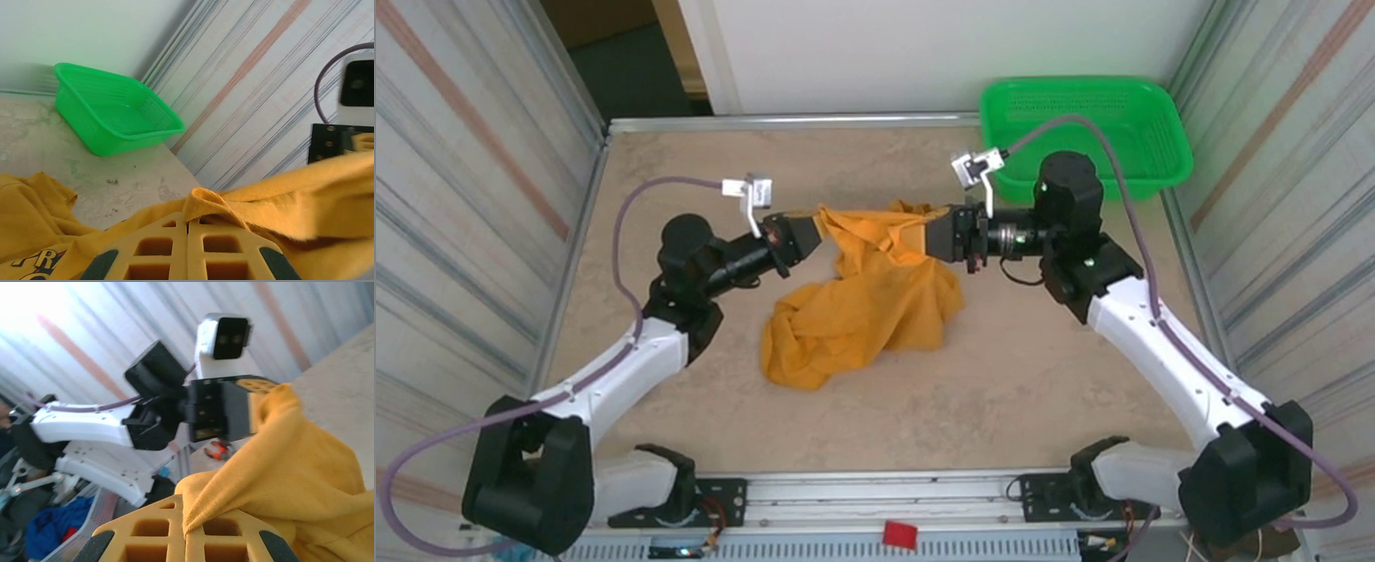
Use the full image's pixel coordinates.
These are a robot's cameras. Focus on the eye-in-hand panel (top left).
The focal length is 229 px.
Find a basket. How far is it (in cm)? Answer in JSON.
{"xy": [111, 113], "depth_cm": 69.8}
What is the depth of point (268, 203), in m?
0.102
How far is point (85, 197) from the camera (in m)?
0.417
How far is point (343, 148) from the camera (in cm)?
18.7
